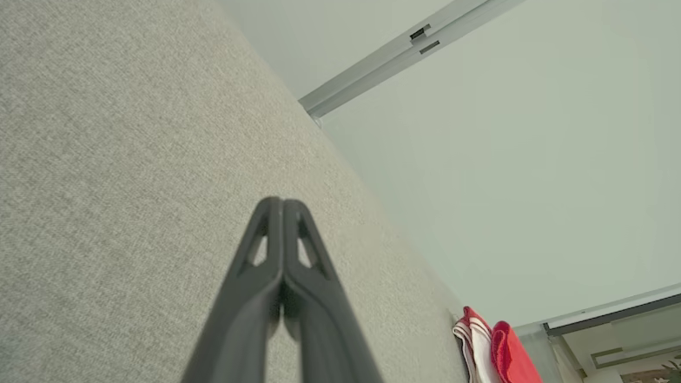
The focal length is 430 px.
Depth to the point at <601, 382>, please.
A) 88.5 cm
B) 194.2 cm
C) 426.1 cm
C
What's the distance between the point at <499, 270> and the point at <23, 3>?
A) 73.1 cm
B) 116.0 cm
C) 29.1 cm
D) 46.1 cm
B
What's the z-distance of the point at <525, 303> from the camera?
A) 570.3 cm
B) 268.3 cm
C) 126.2 cm
D) 59.4 cm
C
Estimate depth: the point at <485, 382>.
A) 34.0 cm
B) 50.1 cm
B
Does the point at <282, 88> or the point at <23, 3> sit farther from the camera?
A) the point at <23, 3>
B) the point at <282, 88>
B
Which would the camera see as farther away: the point at <201, 234> or the point at <499, 270>?
A) the point at <201, 234>
B) the point at <499, 270>
B
